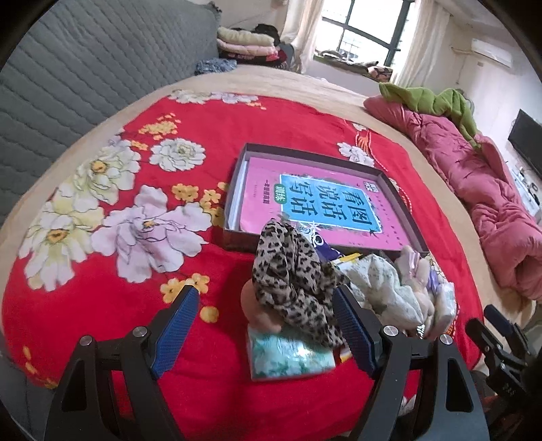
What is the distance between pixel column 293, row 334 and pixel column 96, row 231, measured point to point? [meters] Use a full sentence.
Between pixel column 293, row 334 and pixel column 96, row 231, the distance is 0.261 meters.
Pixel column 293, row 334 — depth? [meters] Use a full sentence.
The distance from the camera to pixel column 293, row 334 is 0.170 meters.
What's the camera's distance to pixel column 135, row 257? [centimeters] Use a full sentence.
Seen from the camera, pixel column 135, row 257 lies at a depth of 20.2 centimeters.
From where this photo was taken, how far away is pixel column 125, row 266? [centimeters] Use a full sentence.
Pixel column 125, row 266 appears at a camera distance of 19.4 centimeters.
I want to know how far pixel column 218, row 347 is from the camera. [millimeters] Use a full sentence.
The distance from the camera to pixel column 218, row 347 is 168 millimeters.
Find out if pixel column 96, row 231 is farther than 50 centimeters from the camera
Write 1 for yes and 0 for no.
0
